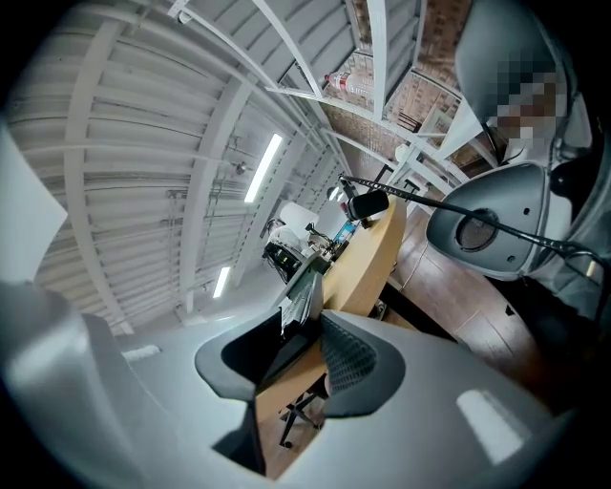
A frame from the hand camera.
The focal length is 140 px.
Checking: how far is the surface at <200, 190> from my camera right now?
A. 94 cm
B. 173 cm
B
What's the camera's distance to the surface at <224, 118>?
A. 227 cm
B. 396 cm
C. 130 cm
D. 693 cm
C
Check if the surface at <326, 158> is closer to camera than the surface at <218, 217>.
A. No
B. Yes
A
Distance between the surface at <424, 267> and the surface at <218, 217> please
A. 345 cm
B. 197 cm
A
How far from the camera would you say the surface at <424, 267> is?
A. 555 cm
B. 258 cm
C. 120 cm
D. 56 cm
C
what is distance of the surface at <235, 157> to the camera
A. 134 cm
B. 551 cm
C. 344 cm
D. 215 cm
D
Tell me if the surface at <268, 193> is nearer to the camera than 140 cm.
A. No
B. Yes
A
